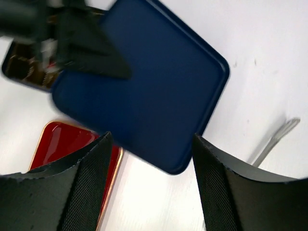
> The lid seen at [154, 81] or pixel [272, 17], farther from camera?
(a) pixel [272, 17] (b) the lid seen at [154, 81]
(a)
> Estimate depth: pixel [126, 149].
(a) 108 millimetres (b) 225 millimetres
(b)
> Pixel [81, 220] and pixel [276, 144]: which is further from the camera?
(a) pixel [276, 144] (b) pixel [81, 220]
(a)
> I'd like to know the distance between pixel [232, 133] and the lid seen at [154, 81].
(a) 120 millimetres (b) 213 millimetres
(b)
